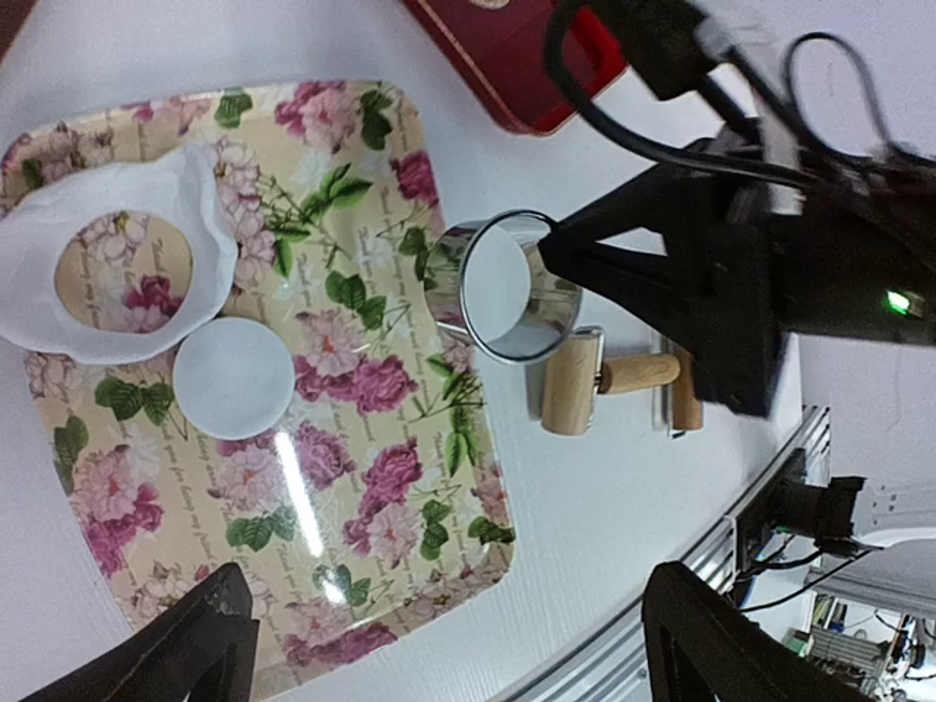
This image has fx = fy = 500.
Query: Are my fingertips within 200 millimeters of the floral tray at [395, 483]? (Y/N)
Result: Y.
Query: What distance lies between the white dough sheet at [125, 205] and the tips of the gripper? Answer in millimetres.
Result: ~206 millimeters.
